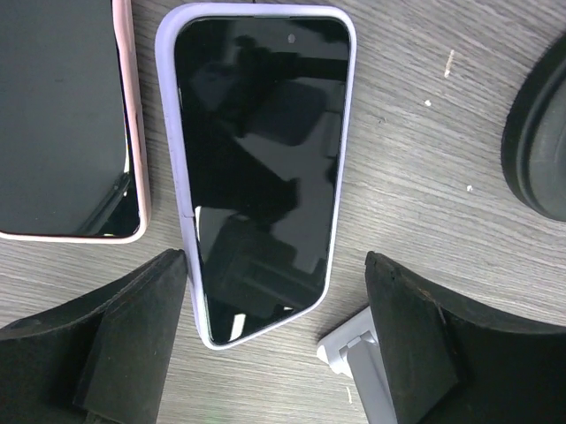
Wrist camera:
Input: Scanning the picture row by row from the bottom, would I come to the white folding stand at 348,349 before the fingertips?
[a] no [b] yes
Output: [b] yes
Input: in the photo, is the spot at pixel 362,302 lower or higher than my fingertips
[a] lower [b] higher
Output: [a] lower
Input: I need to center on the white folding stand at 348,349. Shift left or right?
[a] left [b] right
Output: [b] right
